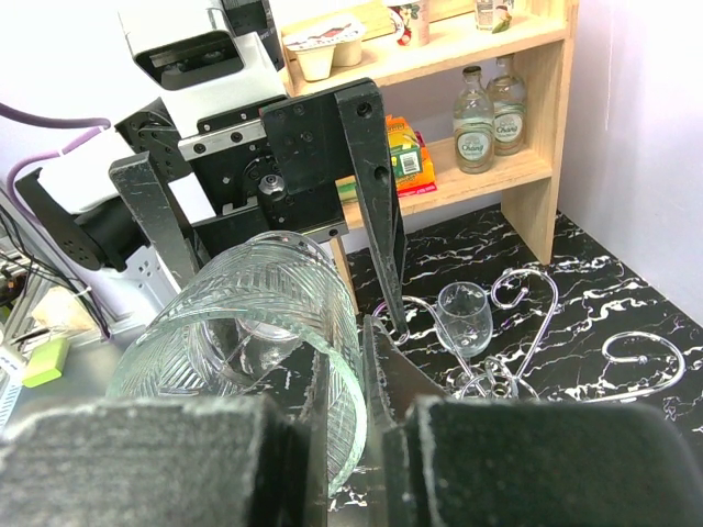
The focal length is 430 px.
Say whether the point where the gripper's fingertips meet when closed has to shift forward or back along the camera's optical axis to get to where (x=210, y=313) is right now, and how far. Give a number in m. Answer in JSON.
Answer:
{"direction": "back", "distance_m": 0.026}

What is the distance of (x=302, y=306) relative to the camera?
0.12 meters

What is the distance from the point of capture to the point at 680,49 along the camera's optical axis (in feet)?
1.81

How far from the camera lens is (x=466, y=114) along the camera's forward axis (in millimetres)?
682

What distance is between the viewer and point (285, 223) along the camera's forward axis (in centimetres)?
26.3

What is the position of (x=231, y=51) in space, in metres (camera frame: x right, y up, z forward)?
(-0.055, 0.096, 0.189)

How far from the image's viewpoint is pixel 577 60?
2.383 feet

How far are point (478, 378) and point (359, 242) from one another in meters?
0.44

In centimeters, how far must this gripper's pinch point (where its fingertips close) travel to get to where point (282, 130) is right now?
11.8

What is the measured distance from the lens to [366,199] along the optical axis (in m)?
0.22

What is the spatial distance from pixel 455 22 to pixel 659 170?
38.9 centimetres

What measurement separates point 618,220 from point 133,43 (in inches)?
32.59

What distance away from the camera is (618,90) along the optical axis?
664 millimetres

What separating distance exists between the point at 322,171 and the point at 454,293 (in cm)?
39.1

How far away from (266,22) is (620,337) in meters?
0.72

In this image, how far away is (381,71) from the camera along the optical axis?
579 mm

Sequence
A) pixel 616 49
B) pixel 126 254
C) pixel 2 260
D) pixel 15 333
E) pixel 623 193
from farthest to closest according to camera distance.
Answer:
pixel 15 333
pixel 2 260
pixel 623 193
pixel 616 49
pixel 126 254

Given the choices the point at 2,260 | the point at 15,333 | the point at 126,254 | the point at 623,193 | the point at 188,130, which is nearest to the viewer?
the point at 188,130

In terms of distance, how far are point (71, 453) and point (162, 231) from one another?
0.661ft

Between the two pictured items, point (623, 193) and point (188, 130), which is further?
point (623, 193)

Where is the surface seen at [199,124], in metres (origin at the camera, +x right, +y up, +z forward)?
(-0.078, 0.072, 0.214)

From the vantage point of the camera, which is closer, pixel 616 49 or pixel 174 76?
pixel 174 76

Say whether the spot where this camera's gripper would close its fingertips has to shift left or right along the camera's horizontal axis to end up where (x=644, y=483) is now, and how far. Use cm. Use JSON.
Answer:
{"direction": "right", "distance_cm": 2.2}

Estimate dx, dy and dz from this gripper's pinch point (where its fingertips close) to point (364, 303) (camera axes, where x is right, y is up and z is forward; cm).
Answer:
(1.8, -5.2, 71.7)

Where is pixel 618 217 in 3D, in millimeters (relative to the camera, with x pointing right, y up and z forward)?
(476, 91, 771)

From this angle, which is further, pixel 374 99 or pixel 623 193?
pixel 623 193

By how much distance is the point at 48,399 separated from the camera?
0.85 metres
